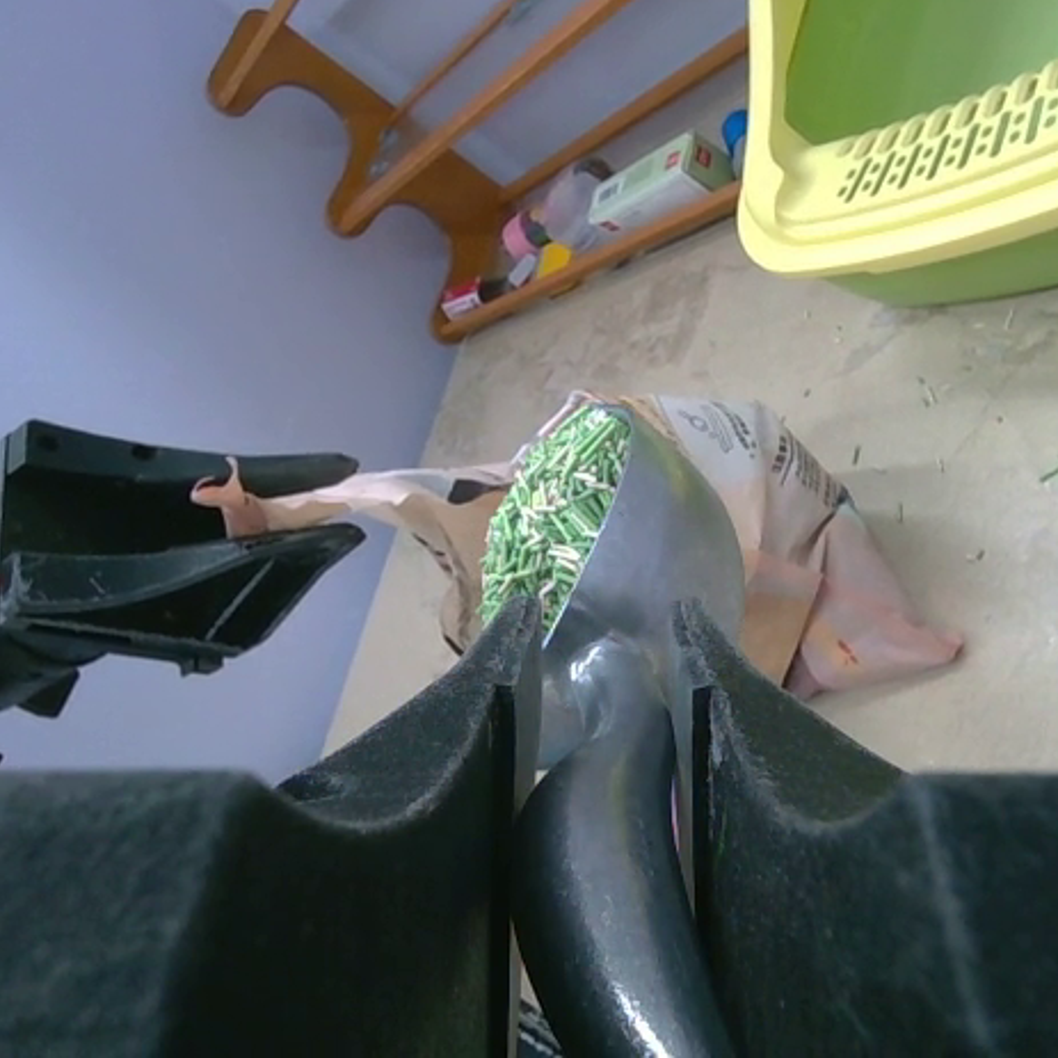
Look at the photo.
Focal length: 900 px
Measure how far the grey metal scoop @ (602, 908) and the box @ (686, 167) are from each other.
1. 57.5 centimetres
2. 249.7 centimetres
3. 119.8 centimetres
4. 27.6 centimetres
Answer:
1. 57.5 centimetres
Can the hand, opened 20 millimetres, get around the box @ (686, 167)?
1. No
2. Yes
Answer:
1. No
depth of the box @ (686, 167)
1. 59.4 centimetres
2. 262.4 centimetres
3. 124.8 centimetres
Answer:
1. 59.4 centimetres
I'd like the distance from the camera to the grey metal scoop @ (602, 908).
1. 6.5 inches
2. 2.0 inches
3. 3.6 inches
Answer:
3. 3.6 inches
